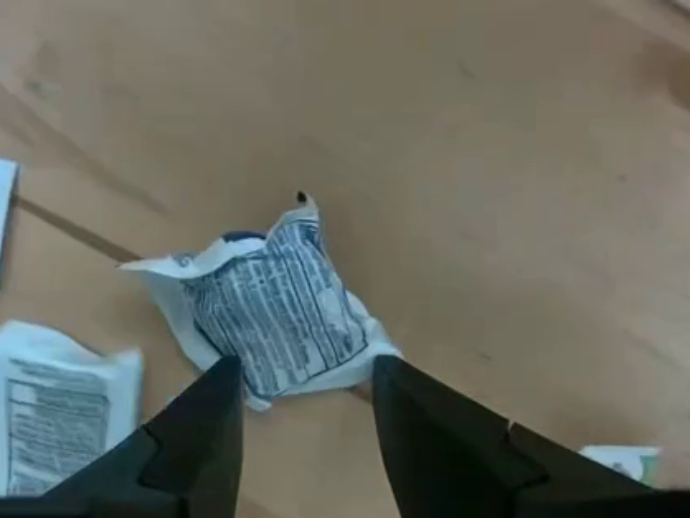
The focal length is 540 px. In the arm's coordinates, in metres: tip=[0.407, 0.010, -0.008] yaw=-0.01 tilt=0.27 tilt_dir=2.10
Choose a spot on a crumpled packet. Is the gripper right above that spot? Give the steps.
Crumpled packet: pixel (273, 322)
Where the gripper would land: (318, 386)
Offset right in the picture ~ -0.009 m
Offset up in the picture ~ 0.014 m
Picture right, in the arm's axes = (cos(yaw), sin(yaw)) = (cos(-0.01), sin(-0.01)) = (1.000, -0.010)
Picture up, in the arm's axes = (-sin(yaw), cos(yaw)) = (0.010, 1.000)
Move = offset right * picture right + offset up * picture up = -0.009 * (1.000, -0.010) + 0.014 * (0.010, 1.000) = (-0.009, 0.014) m
Goal = tip + move = (0.407, 0.010) + (-0.009, 0.014) = (0.398, 0.024) m
Length of the move = sqrt((-0.009)**2 + 0.014**2) = 0.017 m
Lined up (within 0.02 m)? 0.017 < 0.02, so yes
